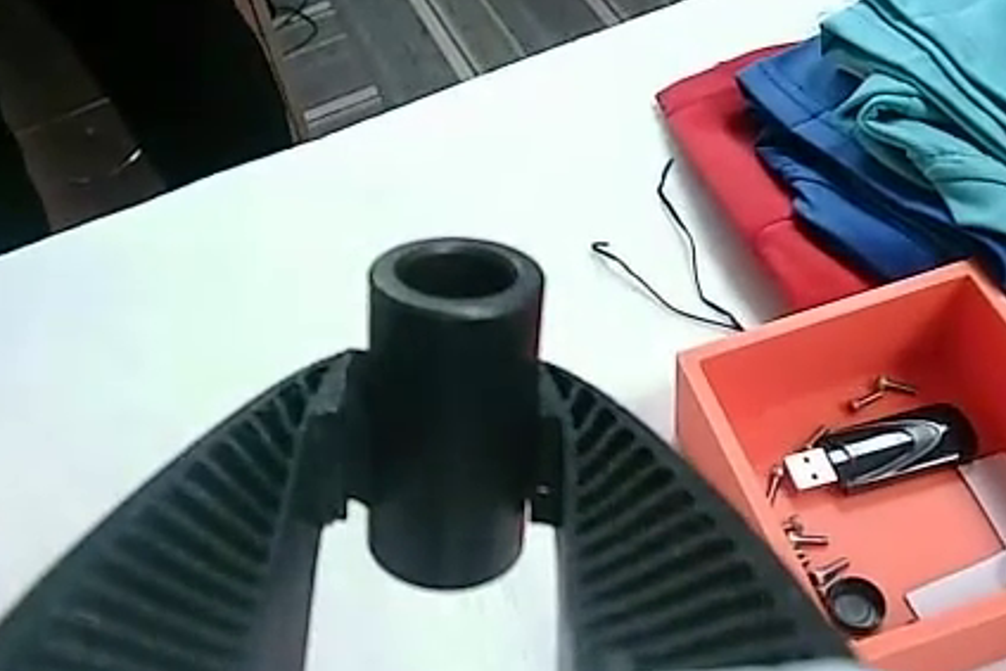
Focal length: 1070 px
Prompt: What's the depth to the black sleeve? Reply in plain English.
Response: I'd estimate 0.120 metres.

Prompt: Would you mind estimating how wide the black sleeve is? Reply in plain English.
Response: Just about 0.020 metres.

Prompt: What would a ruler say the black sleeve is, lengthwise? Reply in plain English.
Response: I'd put the black sleeve at 0.044 metres.

